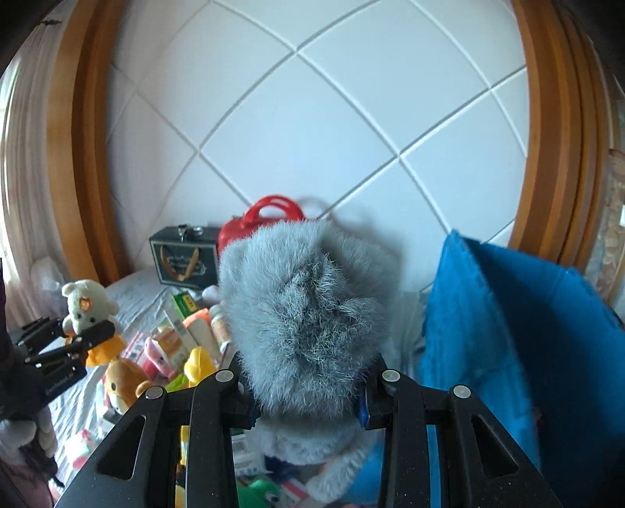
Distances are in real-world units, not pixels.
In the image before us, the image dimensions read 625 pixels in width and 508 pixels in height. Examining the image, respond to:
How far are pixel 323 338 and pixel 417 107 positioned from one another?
68.9 cm

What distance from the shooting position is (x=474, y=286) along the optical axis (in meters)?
0.264

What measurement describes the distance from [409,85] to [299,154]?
37.6cm

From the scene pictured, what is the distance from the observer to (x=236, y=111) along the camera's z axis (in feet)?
1.847

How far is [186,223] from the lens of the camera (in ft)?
2.441

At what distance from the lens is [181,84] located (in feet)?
1.691

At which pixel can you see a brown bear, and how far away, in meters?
[121, 383], 0.287 meters

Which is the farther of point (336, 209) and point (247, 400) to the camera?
point (336, 209)

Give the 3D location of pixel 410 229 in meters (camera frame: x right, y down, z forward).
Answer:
(0.306, -0.112, 0.674)

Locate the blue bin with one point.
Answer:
(508,332)

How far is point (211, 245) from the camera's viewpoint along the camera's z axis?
2.103ft

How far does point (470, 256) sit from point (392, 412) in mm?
354

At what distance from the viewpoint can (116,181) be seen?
2.246 feet

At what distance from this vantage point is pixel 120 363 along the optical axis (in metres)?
0.312

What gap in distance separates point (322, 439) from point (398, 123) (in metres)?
0.686

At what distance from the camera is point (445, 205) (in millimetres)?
621

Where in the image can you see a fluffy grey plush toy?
[305,324]

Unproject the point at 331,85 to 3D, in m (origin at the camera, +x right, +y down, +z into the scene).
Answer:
(0.061, -0.483, 0.506)

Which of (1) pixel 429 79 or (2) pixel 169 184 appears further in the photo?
(2) pixel 169 184

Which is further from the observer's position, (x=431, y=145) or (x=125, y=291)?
(x=125, y=291)
